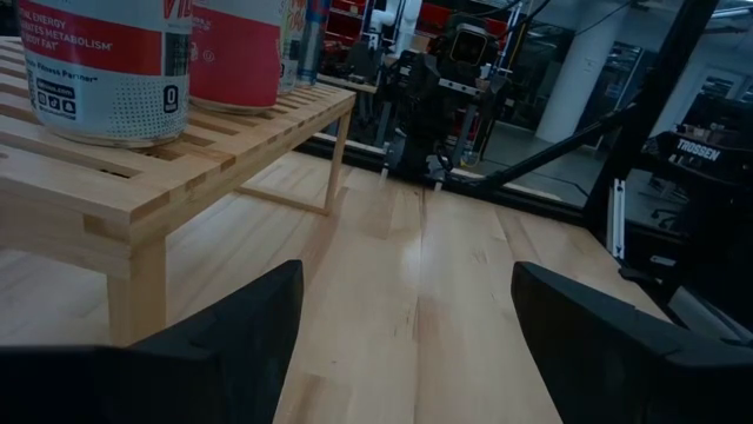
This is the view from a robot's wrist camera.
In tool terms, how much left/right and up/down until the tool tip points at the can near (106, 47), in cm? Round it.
Left: 11 cm; up: 7 cm.
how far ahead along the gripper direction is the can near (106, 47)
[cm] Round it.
5 cm.
